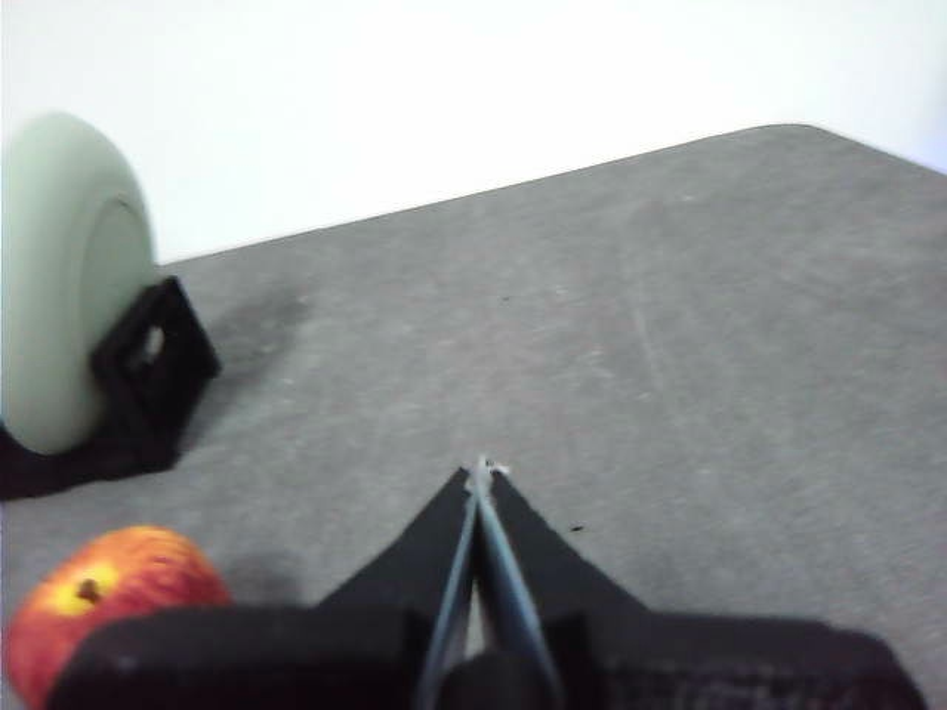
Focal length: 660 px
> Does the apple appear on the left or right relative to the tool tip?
left
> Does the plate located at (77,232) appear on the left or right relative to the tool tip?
left
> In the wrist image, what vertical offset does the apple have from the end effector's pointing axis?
0.083m down
